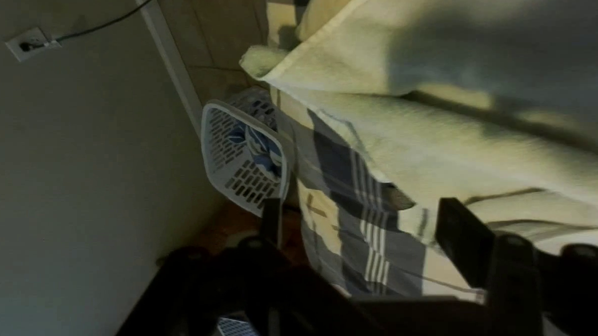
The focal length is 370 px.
Q1. how about point <16, 81>, is it farther than 200 cm from the camera
Write 1 for yes and 0 for no.
A1. 0

Q2. between point <317, 145> and point <396, 170> which is further from camera
A2. When point <317, 145> and point <396, 170> are compared by camera distance, the farther is point <317, 145>.

Q3. Please determine whether point <554, 212> is closer to the camera than point <19, 184>. Write 1 for yes and 0 for no.
A3. 1

Q4. how much farther is point <91, 187> compared to point <272, 54>
A4. Point <91, 187> is farther from the camera than point <272, 54> by 110.8 cm.

Q5. If you stretched a string from point <91, 187> straight to point <396, 170>, how long would it be?
A5. The straight-line distance between point <91, 187> and point <396, 170> is 143.6 cm.

Q6. Please compute the straight-line distance between point <554, 212> and point <19, 184>.
A6. Measured in 3D, the distance from point <554, 212> to point <19, 184> is 150.0 cm.

